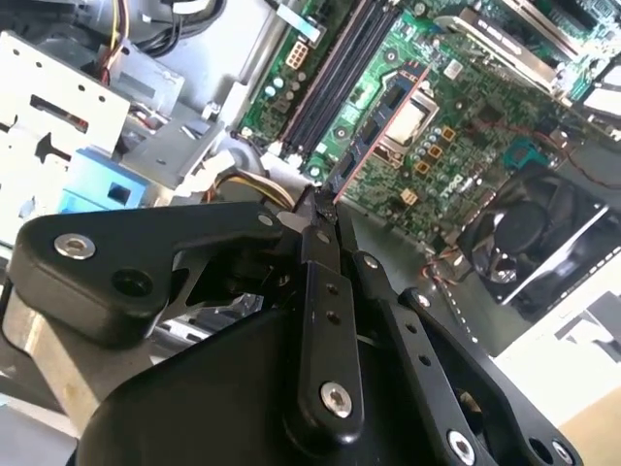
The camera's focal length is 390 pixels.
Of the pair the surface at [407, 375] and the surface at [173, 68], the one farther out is the surface at [173, 68].
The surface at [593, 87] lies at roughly 33.1 centimetres from the camera.
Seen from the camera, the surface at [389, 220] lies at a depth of 39.0 centimetres.
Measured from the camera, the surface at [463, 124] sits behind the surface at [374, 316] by 24.7 centimetres.
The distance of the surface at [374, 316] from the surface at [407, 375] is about 2.3 centimetres.
